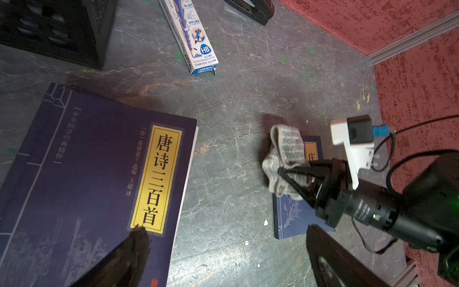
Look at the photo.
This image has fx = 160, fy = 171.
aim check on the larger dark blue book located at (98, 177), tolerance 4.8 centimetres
no
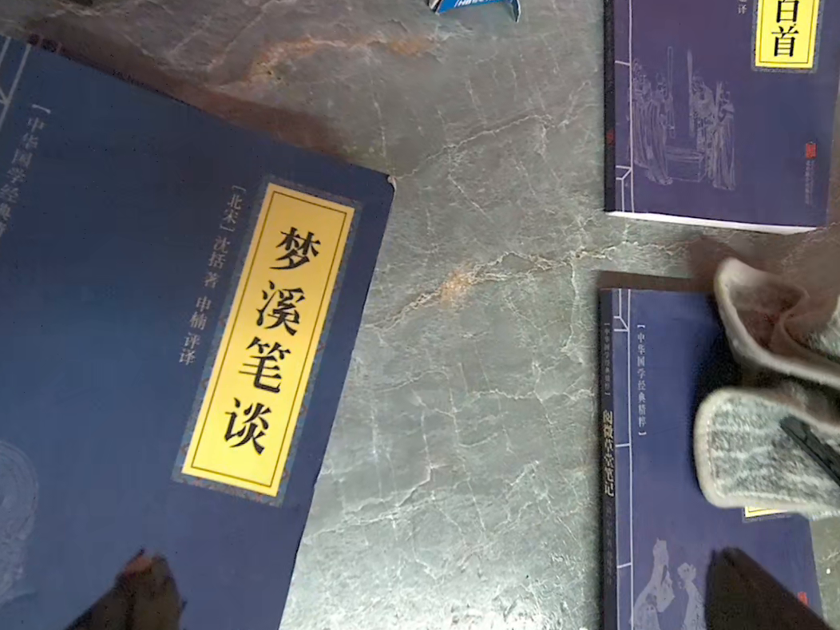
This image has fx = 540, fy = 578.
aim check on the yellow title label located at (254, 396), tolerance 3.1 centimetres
no
